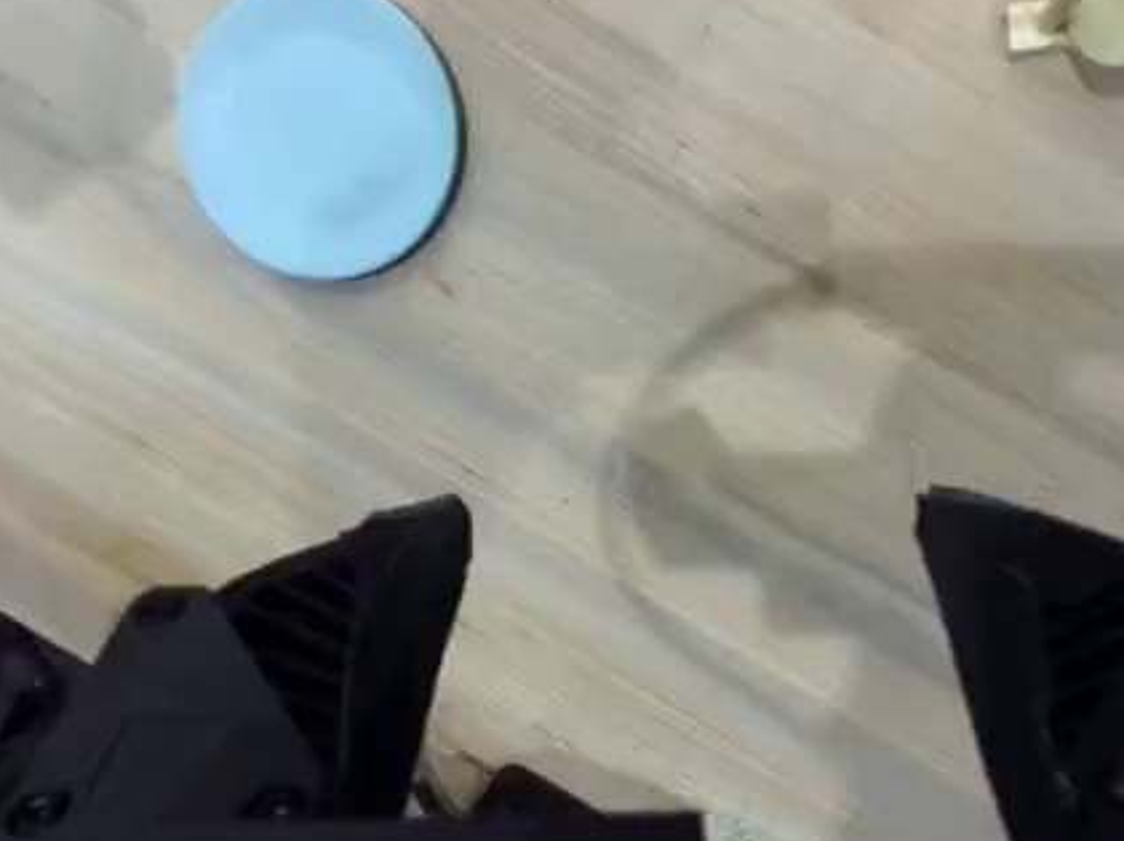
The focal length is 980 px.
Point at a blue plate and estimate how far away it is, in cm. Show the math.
Position in the image: (319, 126)
Edge pixels: (174, 130), (463, 130)
Apparent size = 463 - 174 = 289 px
Actual size ~ 12.0 cm
Distance from the camera = focal length * actual size / apparent size = 980 * 12.0 / 289 = 40.7 cm
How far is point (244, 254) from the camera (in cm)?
40.5
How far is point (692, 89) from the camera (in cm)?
37.1
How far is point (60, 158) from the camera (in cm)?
40.7
